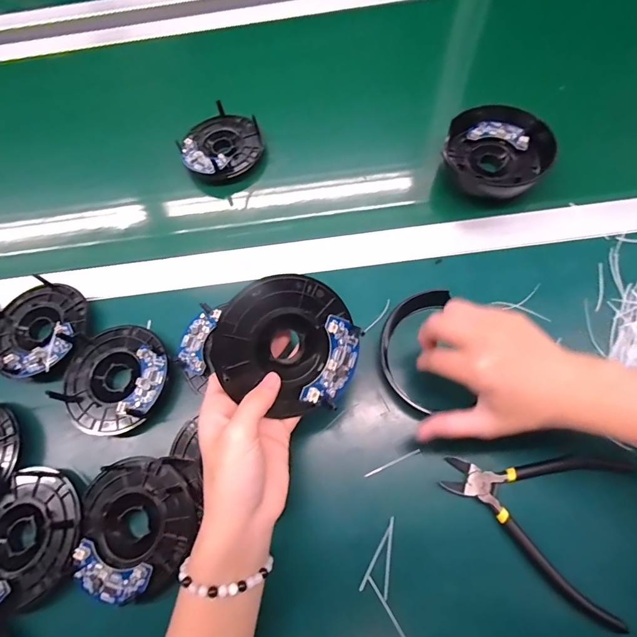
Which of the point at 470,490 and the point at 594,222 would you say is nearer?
the point at 470,490

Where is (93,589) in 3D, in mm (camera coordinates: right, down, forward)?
(-171, 207, 288)

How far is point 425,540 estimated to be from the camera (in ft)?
0.98

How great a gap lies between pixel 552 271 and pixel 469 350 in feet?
0.64

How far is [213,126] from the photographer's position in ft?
1.60

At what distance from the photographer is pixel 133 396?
33.9 cm

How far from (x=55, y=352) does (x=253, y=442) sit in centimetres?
25.6

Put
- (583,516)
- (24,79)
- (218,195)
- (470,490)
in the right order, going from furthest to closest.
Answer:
1. (24,79)
2. (218,195)
3. (583,516)
4. (470,490)

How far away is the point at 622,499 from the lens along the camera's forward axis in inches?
13.84

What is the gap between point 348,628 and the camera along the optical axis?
28.5cm

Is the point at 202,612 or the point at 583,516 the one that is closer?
the point at 202,612

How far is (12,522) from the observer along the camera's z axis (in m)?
0.32

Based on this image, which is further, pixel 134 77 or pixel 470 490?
pixel 134 77

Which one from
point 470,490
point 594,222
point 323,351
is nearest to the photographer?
point 323,351

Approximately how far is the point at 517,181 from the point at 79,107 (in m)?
0.98

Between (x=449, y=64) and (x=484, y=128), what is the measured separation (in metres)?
0.48

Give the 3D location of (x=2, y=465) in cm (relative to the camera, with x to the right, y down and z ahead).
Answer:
(-27.9, 12.9, 33.3)

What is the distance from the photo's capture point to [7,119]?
2.617ft

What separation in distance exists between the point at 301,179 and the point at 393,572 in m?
1.06

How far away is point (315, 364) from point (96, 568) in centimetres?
23.5

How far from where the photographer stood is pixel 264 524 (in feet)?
0.78

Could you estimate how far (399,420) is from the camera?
341 mm

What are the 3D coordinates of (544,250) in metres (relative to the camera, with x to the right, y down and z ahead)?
(0.236, -0.071, 0.394)
